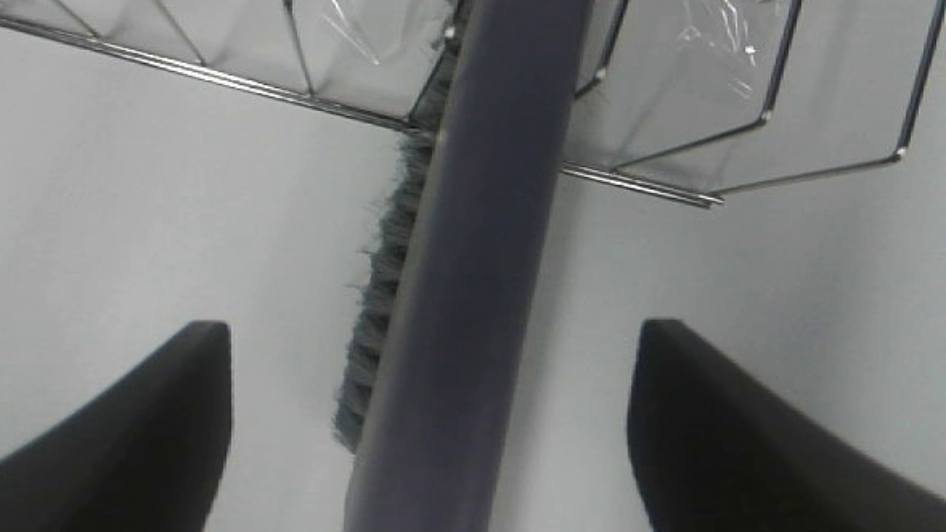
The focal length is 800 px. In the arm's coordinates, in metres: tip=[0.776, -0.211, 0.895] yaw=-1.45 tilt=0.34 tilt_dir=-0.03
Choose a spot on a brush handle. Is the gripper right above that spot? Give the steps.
Brush handle: at (419, 502)
Going straight down, the gripper lands at: (411, 298)
Error right in the picture ≈ 0.001 m
Error up in the picture ≈ -0.037 m
Picture right, in the arm's axes = (cos(yaw), sin(yaw)) = (cos(-1.45), sin(-1.45)) = (0.121, -0.993)
Picture up, in the arm's axes = (-sin(yaw), cos(yaw)) = (0.993, 0.121)
Move = error right * picture right + error up * picture up = 0.001 * (0.121, -0.993) + (-0.037) * (0.993, 0.121) = (-0.037, -0.005) m
New position = tip + move = (0.776, -0.211) + (-0.037, -0.005) = (0.739, -0.216) m
Length of the move = sqrt((-0.037)^2 + (-0.005)^2) = 0.037 m
Lined up (within 0.02 m)? 0.037 >= 0.02, so no
